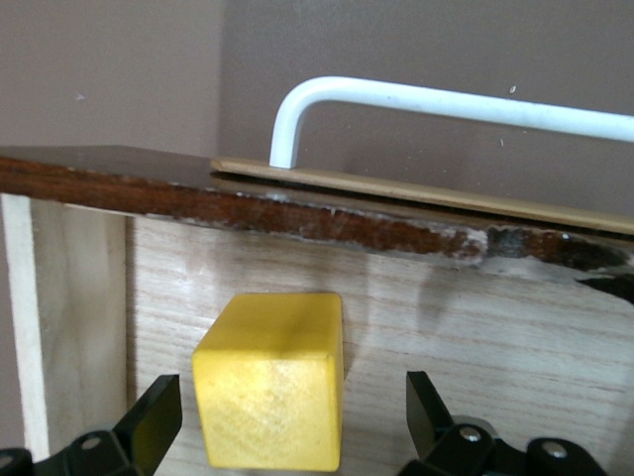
If the camera swivels sideways, in which direction, right or left, is the white handle @ 436,104 lost before it is ever centred? Answer in JSON.
Answer:
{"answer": "left"}
If a laser pointer's dot moved from the white handle @ 436,104 to the block @ 270,394 on a screen displaying this picture, would it travel right or left? Answer in JSON.
Answer:
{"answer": "left"}
